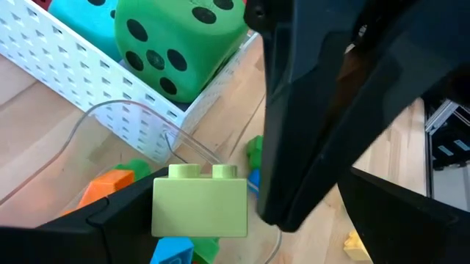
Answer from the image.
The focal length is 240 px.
To bring the teal die near (81, 15) toward the green die near (176, 44), should the gripper drag it leftward in the image?
A: yes
B: no
Answer: B: no
Would the green die near (176, 44) have a smaller row number than the light green brick near (200, 209) in an image array where row 0 is the top?
A: no
B: yes
Answer: B: yes
Suppose the light green brick near (200, 209) and the green die near (176, 44) traded spots. Would the light green brick near (200, 209) then be farther from the camera than the green die near (176, 44)?
A: no
B: yes
Answer: B: yes
When pixel columns are numbered from the left, which object has the smaller column index, the light green brick near (200, 209) or the teal die near (81, 15)?
A: the teal die
B: the light green brick
Answer: A: the teal die
If the gripper must move toward the green die near (176, 44), should it shift right or left in this view?
A: right
B: left
Answer: B: left
